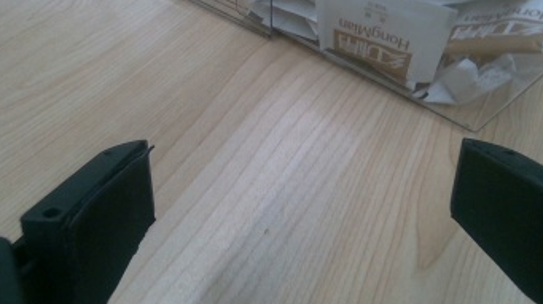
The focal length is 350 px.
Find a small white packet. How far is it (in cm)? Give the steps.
Position in the image: (384, 29)
Opposite edges: (319, 15), (441, 51)
Size in the image = √((441 - 319)² + (51 - 15)²) = 127 px
Physical size ≈ 6.4 cm
Distance = focal length · physical size / size in the image = 350 · 6.4 / 127 = 17.6 cm
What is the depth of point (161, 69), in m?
0.208
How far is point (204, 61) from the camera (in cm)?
21.2
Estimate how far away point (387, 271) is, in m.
0.148
